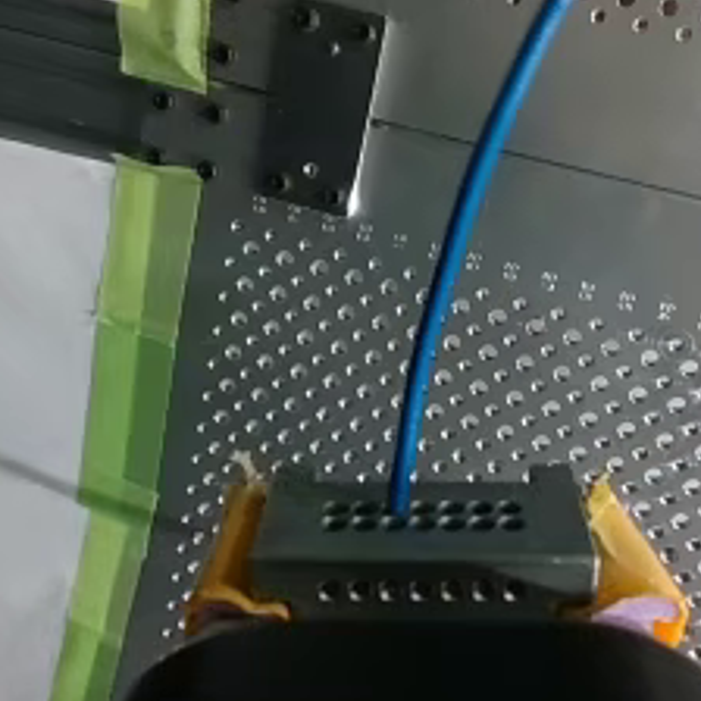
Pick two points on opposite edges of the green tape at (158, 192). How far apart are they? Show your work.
True size ≈ 4.8 cm
Edges: (84, 446), (159, 457)
Apparent size = √((159 - 84)² + (457 - 446)²) = 76 px
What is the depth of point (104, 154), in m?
0.521
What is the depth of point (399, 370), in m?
0.509
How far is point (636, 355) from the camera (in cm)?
47.6
